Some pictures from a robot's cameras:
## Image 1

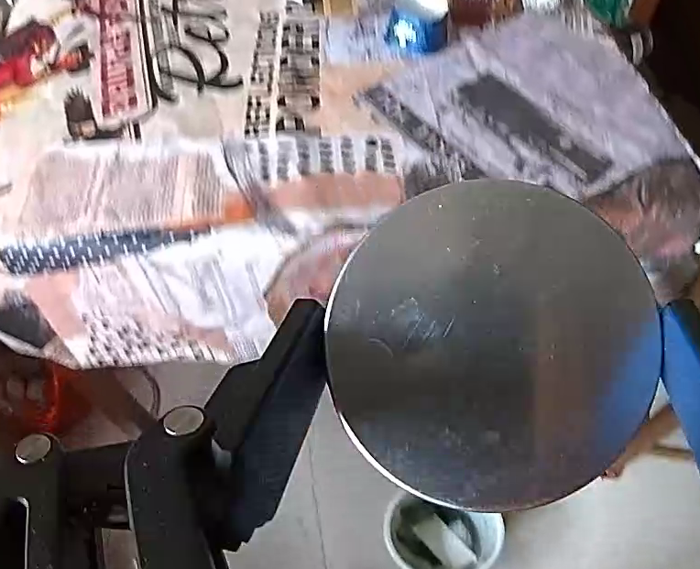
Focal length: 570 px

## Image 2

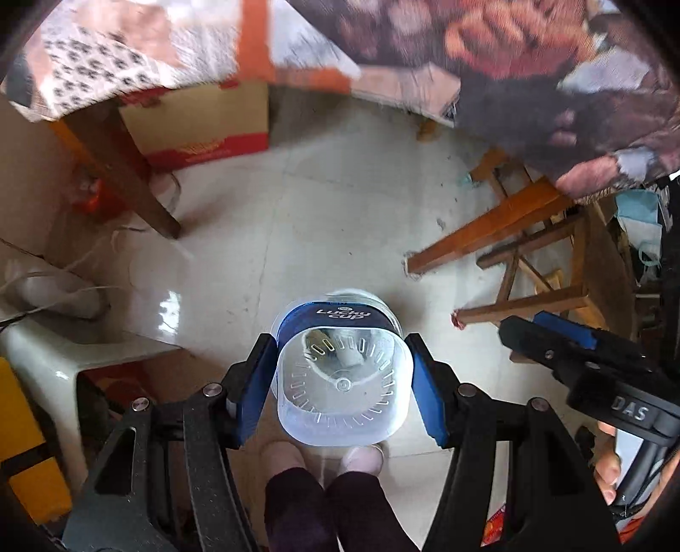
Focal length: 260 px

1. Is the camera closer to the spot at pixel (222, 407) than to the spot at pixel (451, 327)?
yes
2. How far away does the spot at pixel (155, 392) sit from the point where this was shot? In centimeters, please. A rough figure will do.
roughly 47 centimetres
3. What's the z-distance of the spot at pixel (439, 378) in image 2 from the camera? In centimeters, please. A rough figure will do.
roughly 9 centimetres
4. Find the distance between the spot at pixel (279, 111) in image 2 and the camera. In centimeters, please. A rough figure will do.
roughly 67 centimetres
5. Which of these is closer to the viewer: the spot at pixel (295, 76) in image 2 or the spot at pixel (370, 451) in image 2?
the spot at pixel (295, 76) in image 2
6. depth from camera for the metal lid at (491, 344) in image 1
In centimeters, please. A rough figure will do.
roughly 11 centimetres
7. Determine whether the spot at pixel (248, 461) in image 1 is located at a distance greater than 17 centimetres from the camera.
no
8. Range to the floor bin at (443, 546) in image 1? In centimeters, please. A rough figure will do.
roughly 85 centimetres
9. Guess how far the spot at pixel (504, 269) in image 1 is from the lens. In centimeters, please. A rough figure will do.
roughly 11 centimetres
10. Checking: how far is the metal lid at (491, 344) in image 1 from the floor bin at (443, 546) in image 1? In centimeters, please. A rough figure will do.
roughly 86 centimetres
